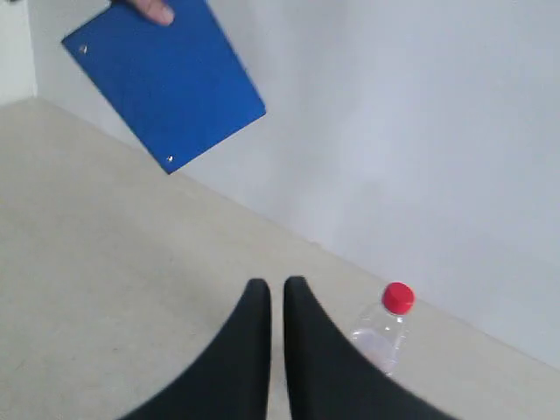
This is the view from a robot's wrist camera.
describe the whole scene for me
a pale beige surface sits against a plain white wall, with a clear red-capped bottle on the right. a flat blue panel is held up at an angle in the upper left, with part of a hand at its top edge. two dark gripper fingers reach in from the bottom.

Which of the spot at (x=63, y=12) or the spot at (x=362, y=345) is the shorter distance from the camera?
the spot at (x=362, y=345)

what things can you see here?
a flat blue panel, a clear bottle with a red cap, black gripper fingers, a fingertip

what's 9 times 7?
9 times 7 is 63.

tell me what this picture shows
it's a gripper's view of a pale surface with a clear red-capped bottle on it and a hand holding up a flat blue panel.

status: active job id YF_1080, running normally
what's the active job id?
the active job id is YF_1080.

